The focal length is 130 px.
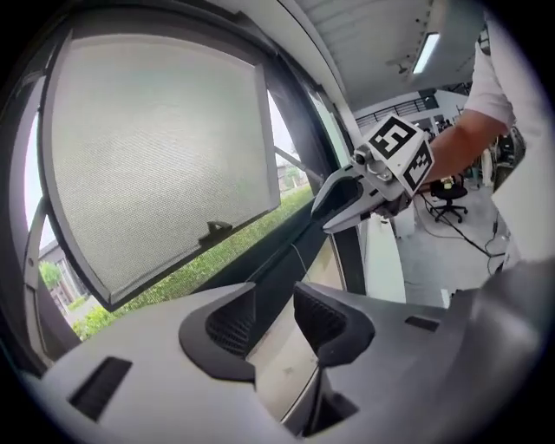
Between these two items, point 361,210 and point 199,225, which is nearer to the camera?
point 361,210

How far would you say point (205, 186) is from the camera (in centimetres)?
39.8

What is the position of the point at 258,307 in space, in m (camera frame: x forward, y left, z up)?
(0.153, 0.022, -0.114)

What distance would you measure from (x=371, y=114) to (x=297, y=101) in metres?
4.200

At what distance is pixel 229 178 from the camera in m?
0.470

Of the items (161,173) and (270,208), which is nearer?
(161,173)

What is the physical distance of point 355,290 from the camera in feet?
2.272

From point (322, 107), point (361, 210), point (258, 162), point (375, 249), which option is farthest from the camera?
point (322, 107)

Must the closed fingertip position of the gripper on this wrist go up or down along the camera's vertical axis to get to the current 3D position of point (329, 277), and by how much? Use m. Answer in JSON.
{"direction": "down", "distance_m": 0.295}

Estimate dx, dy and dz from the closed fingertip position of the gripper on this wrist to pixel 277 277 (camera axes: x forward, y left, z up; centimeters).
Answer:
(7.5, 0.6, -3.2)

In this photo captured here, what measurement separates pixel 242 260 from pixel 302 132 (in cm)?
58.2

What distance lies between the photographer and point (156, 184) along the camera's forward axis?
277mm

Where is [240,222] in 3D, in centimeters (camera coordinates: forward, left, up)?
(52.2, 14.3, -0.8)

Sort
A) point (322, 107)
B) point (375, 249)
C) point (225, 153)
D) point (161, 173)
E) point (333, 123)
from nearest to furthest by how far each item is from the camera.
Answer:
point (161, 173) < point (225, 153) < point (375, 249) < point (322, 107) < point (333, 123)

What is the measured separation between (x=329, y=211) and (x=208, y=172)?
1.297 feet

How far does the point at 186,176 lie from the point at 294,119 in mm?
502

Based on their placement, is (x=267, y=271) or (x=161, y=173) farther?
(x=161, y=173)

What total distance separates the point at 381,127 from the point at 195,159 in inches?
18.33

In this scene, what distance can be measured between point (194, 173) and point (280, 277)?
393 mm

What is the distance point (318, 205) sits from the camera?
0.703ft

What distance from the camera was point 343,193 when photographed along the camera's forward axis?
0.709ft

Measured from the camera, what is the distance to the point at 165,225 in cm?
30.9

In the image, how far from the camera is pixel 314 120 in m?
0.461

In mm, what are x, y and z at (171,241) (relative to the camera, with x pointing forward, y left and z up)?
(325, 309, -62)

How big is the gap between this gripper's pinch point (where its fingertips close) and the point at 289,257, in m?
0.100

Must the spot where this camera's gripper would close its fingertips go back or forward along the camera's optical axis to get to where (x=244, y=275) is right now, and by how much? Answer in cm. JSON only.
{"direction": "forward", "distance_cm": 3.9}

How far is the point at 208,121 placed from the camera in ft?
1.185
